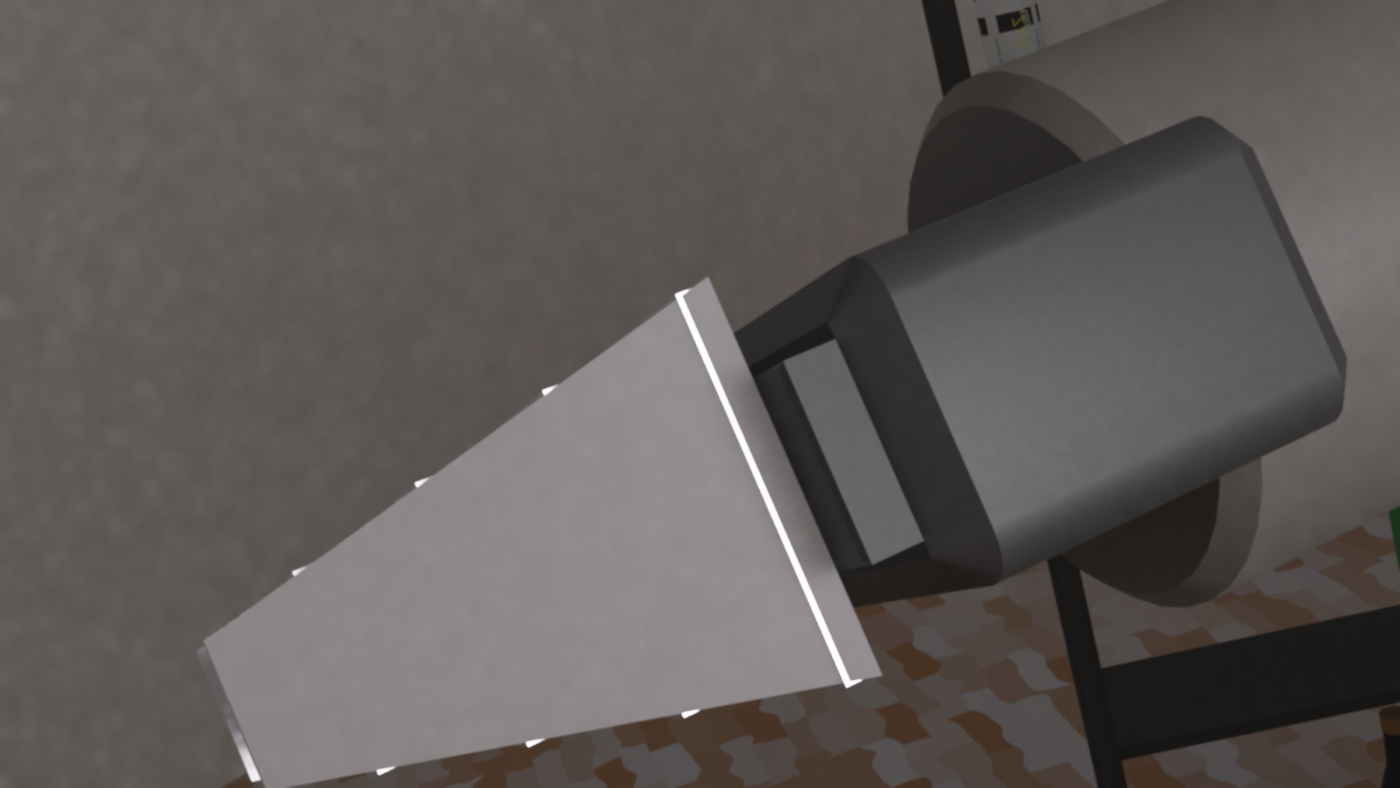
[INFO] less depth (the surface at (372, 507) vs the surface at (809, 352)): The surface at (809, 352)
[INFO] range to the surface at (724, 534): 0.17 m
[INFO] the surface at (372, 507) / the surface at (724, 534) distance: 3.27 m
[INFO] shallower of the surface at (606, 637) and the surface at (180, 39): The surface at (606, 637)
[INFO] camera-to-surface at (285, 240) distance: 3.26 m
[INFO] the surface at (805, 251) depth value: 4.03 m
[INFO] the surface at (606, 637) / the surface at (285, 240) distance: 3.18 m
